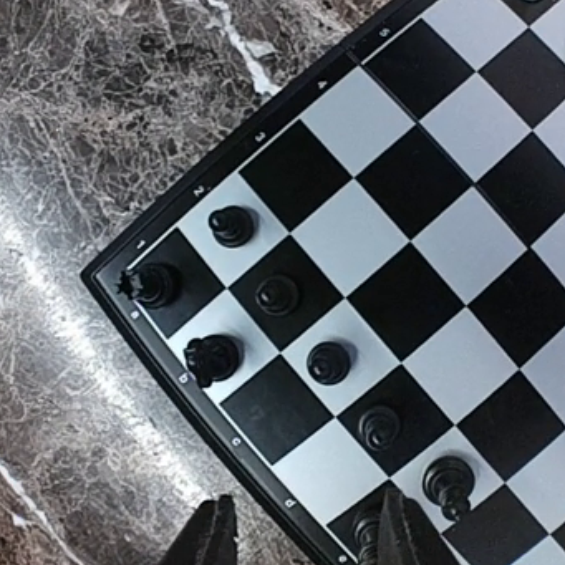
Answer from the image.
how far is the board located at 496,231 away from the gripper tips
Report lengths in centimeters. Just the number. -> 14.0
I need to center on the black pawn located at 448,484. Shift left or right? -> right
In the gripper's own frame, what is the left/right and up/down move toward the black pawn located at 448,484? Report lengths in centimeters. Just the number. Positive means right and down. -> 4.9, 7.0
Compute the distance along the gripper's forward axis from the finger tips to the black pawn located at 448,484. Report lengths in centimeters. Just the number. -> 6.5
